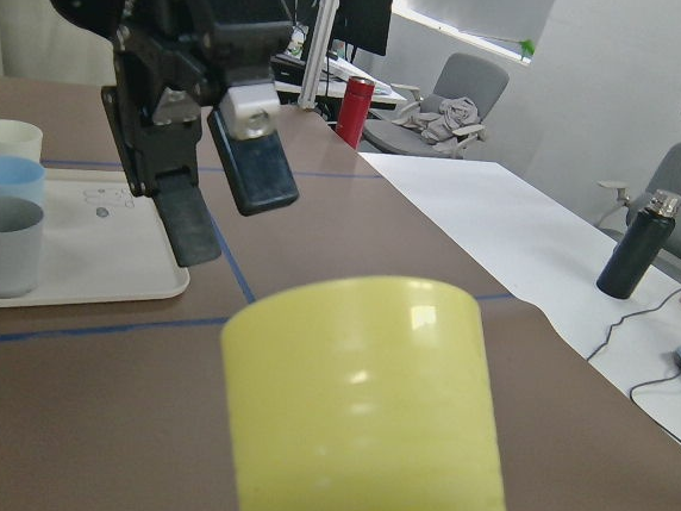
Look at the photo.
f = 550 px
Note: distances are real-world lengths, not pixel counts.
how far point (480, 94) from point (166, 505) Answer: That's roughly 284.8 cm.
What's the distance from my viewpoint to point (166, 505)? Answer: Somewhere near 40.5 cm.
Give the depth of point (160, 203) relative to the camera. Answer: The camera is 30.5 cm from point (160, 203).
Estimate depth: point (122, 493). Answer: Close to 40.3 cm.
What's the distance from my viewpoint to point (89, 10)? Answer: I'd say 26.6 cm.
